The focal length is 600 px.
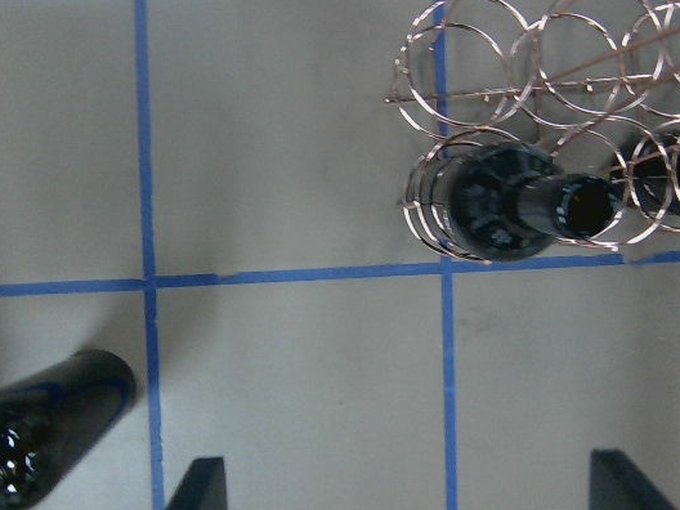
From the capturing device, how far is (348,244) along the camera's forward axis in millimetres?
492

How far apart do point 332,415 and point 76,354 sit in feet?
0.686

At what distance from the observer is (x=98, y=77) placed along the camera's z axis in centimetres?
48.0

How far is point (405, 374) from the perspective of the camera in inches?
19.64

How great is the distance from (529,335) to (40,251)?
40.7 centimetres

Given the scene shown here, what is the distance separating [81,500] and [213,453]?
0.112 metres

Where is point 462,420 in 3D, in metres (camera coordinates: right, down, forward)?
(0.104, 0.140, 0.502)

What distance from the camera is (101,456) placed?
0.496 metres

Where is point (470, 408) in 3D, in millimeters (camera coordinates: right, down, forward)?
(111, 130, 502)

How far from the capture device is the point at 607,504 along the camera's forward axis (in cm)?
13.4

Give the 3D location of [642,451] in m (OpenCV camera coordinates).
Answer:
(0.262, 0.170, 0.508)

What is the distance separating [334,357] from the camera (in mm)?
497

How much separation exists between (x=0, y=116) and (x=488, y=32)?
1.311 feet

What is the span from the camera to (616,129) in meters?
0.489

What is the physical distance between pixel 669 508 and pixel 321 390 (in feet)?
1.300

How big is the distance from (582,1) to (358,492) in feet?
1.486

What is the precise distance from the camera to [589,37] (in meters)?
0.486

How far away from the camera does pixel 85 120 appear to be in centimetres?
48.2
